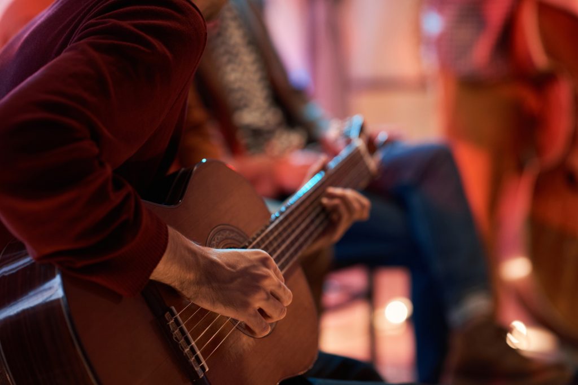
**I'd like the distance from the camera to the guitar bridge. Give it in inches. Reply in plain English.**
It's 41.6 inches away.

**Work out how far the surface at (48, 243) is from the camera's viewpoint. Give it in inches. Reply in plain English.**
Estimated at 38.1 inches.

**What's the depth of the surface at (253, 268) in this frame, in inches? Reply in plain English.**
Approximately 43.1 inches.

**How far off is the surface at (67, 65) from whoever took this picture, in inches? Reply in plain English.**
38.6 inches or so.

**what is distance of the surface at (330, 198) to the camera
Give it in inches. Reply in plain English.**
Close to 55.9 inches.

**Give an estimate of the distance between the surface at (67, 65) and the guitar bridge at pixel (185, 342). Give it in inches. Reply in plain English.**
14.0 inches or so.

